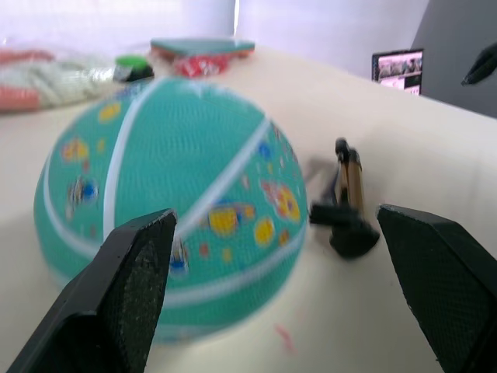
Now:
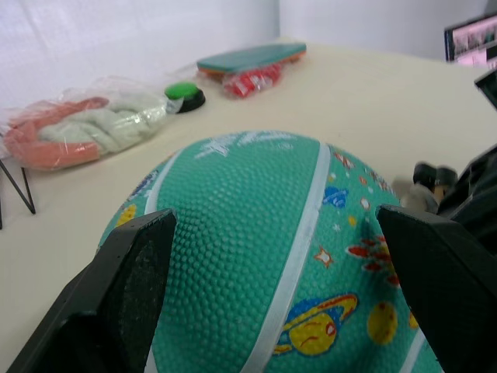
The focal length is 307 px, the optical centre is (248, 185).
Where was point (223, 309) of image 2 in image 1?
moved
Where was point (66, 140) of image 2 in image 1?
[6, 84]
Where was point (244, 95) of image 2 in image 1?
[190, 76]
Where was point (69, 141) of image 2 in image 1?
[9, 85]
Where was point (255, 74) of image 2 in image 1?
[204, 59]
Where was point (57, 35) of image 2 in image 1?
out of view
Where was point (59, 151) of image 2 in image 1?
out of view
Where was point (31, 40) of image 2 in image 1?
out of view
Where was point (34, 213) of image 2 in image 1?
out of view
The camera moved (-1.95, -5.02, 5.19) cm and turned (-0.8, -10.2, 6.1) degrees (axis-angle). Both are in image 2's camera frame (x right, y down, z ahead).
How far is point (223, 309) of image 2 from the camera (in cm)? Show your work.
Same point in image 1: it moved, so can't triangulate
Estimated depth ≈ 8.6 cm
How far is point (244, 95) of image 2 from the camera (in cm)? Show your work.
Same point in image 1: (190, 76)
Lens distortion: small
Corrected for the turn = (190, 76) rotated by (0.8, 10.2, -6.1) degrees = (234, 77)
Disparity in y = 77 - 95 = -18 px
Pixels from centre = 77 - 185 = -108 px
Depth = (focal length × move down - pixels from centre × move ahead) / disparity = (307 × (-5.02) - (-108) × 5.19) / (-18) = (-1541.14 - (-560.52)) / (-18) = -980.62 / (-18) = 54.5 cm
